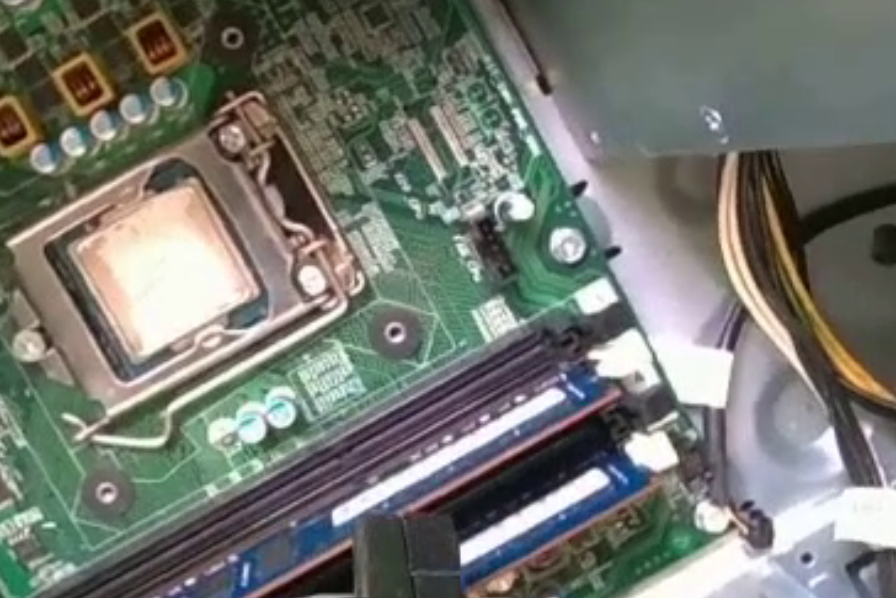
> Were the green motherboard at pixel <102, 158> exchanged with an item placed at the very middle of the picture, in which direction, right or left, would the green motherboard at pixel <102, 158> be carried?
right
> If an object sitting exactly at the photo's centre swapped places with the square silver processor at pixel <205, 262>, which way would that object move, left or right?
left
